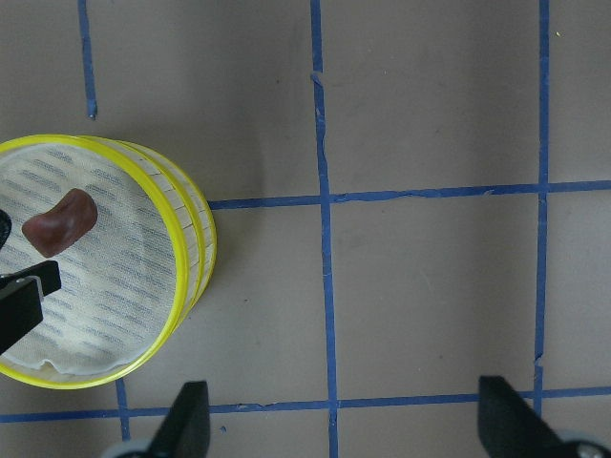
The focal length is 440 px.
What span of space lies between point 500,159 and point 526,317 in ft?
0.585

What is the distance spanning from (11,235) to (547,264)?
1.770ft

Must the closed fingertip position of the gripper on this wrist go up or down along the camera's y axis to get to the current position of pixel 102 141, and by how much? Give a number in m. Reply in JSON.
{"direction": "up", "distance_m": 0.131}

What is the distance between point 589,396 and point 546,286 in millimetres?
143

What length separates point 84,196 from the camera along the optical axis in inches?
15.17

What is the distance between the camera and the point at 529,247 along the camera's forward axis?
1.592 ft

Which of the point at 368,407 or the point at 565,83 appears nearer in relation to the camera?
the point at 565,83

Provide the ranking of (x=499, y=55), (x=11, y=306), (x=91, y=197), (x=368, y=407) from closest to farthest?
(x=11, y=306), (x=91, y=197), (x=499, y=55), (x=368, y=407)

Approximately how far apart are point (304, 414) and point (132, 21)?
469 mm

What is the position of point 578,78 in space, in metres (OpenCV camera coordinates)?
(0.282, -0.157, 0.461)

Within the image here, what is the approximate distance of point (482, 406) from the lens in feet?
0.466

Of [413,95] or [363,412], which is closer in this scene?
[413,95]

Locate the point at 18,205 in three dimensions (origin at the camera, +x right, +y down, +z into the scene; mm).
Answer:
(-259, -21, 397)

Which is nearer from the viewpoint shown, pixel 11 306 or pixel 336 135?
pixel 11 306

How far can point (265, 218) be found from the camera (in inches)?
19.07

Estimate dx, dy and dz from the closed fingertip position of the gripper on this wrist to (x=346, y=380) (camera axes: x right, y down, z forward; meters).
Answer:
(0.032, 0.115, 0.348)

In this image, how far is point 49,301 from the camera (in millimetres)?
407

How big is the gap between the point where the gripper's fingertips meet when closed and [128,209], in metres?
0.301

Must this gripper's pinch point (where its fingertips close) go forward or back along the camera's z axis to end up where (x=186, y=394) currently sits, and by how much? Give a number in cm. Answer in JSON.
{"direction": "back", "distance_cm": 2.6}

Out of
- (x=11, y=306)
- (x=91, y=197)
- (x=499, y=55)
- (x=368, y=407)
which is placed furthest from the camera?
(x=368, y=407)

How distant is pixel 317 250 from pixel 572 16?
1.174 feet

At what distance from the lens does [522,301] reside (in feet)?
1.620

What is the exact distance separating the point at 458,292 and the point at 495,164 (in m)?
0.144

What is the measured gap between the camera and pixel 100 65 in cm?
46.5

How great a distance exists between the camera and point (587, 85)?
46.1 centimetres

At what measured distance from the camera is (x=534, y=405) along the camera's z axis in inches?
20.06

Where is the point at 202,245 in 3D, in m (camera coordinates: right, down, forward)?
(-0.101, 0.016, 0.429)
